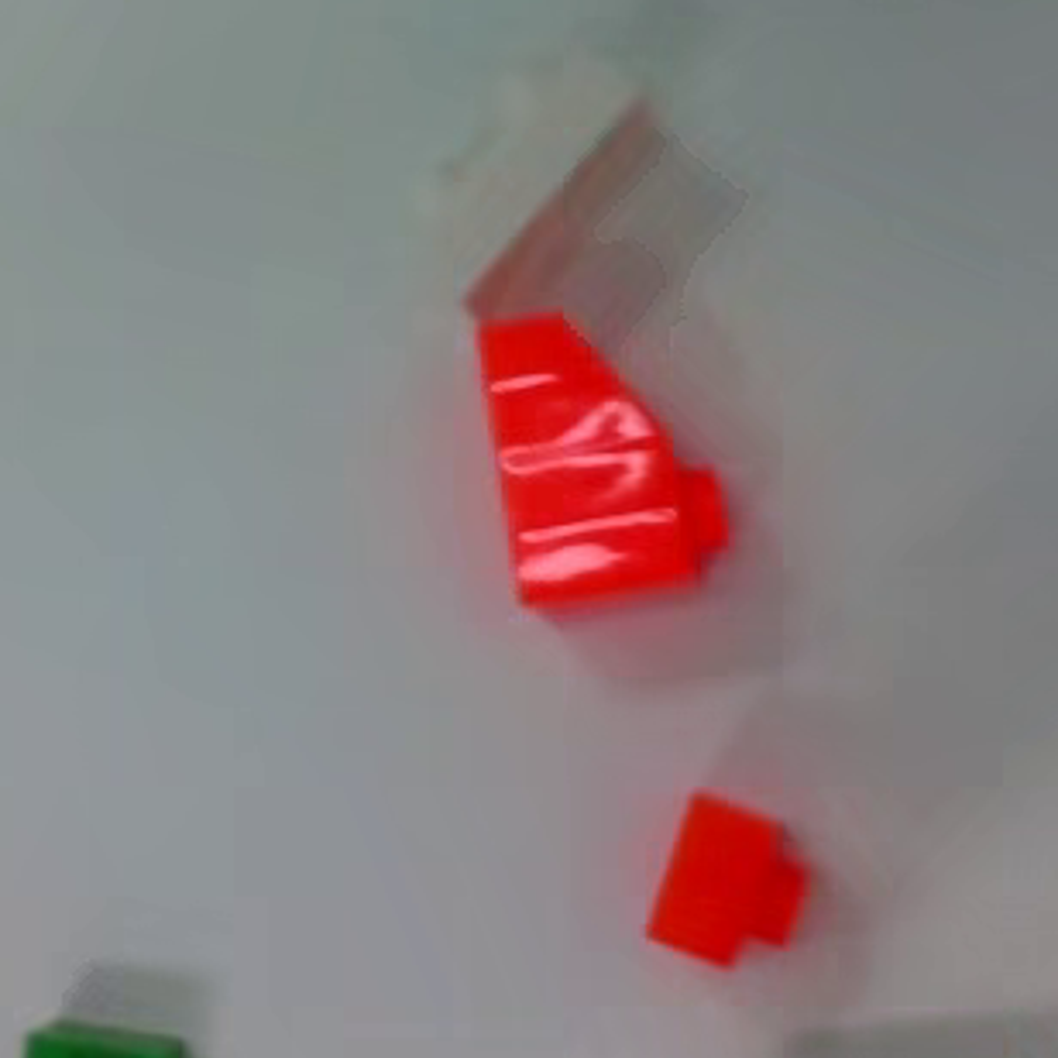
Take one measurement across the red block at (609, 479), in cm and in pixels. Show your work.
Real span ≈ 2.9 cm
Edge pixels: (586, 341), (628, 592)
Span in the image = √((628 − 586)² + (592 − 341)²) = 254 px
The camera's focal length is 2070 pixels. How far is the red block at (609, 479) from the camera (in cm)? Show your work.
Distance = focal length × real span / span in the image = 2070 × 2.9 / 254 = 23.6 cm
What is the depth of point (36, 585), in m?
0.26
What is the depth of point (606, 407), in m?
0.23
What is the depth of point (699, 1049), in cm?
23.0
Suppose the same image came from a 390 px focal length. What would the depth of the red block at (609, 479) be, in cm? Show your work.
Distance = focal length × real span / span in the image = 390 × 2.9 / 254 = 4.5 cm
